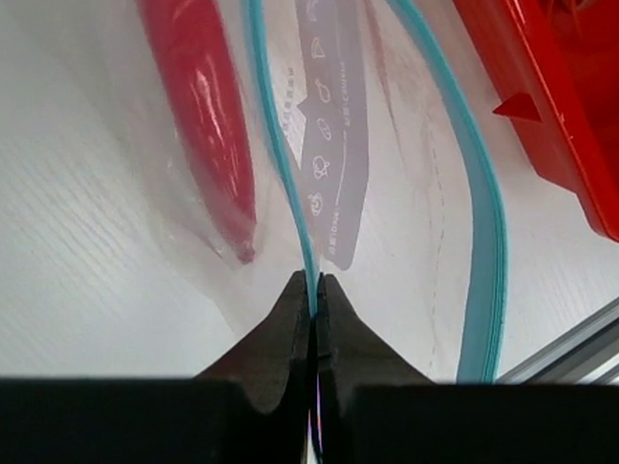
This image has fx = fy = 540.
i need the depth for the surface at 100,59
25.1 cm.
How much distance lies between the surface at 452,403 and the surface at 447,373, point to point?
34.9 cm.
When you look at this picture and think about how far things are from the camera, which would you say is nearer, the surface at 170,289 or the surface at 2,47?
The surface at 2,47.
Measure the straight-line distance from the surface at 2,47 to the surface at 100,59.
4.1 cm.
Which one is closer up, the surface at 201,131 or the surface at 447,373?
The surface at 201,131.
